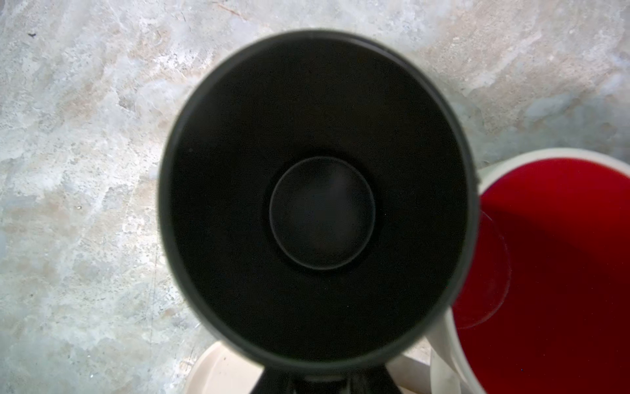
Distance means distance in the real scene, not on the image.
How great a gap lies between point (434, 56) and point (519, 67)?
0.06m

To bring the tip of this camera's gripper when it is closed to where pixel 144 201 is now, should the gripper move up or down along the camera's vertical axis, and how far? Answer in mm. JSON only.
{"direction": "up", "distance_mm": 45}

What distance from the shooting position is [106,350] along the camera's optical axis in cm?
13.9

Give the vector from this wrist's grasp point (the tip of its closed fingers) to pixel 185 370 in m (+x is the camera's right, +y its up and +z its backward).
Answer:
(-0.085, -0.052, -0.043)

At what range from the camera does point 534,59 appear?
0.17 m

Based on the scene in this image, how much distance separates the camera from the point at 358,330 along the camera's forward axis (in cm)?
6.6

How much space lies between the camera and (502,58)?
166mm

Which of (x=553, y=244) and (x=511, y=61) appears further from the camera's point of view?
(x=511, y=61)

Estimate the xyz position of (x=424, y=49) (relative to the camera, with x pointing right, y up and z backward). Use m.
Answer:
(0.076, 0.102, -0.167)

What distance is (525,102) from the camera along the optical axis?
0.16 m

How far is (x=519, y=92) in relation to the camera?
0.531 ft

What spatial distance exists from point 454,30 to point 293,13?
12.4cm

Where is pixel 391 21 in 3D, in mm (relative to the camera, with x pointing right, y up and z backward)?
(52, 124, -170)

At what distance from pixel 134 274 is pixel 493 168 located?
203 millimetres

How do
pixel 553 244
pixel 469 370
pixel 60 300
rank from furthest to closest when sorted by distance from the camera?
1. pixel 60 300
2. pixel 553 244
3. pixel 469 370

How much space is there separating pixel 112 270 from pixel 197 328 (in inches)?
2.66

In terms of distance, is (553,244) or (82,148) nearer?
(553,244)

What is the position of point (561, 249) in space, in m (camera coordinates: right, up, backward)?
(0.114, -0.025, -0.106)

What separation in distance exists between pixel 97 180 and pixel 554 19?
0.35 meters

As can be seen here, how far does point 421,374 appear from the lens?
0.14 meters

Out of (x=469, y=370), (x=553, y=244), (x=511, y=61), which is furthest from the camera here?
(x=511, y=61)

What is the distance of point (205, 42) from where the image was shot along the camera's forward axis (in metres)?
0.17

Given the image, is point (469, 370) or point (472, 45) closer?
point (469, 370)

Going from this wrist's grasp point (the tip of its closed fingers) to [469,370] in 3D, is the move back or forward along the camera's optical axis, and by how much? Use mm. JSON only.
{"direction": "back", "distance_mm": 32}

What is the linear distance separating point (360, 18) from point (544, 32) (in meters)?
0.14

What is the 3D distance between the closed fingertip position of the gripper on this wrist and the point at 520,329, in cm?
10.3

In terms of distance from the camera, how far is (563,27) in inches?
6.66
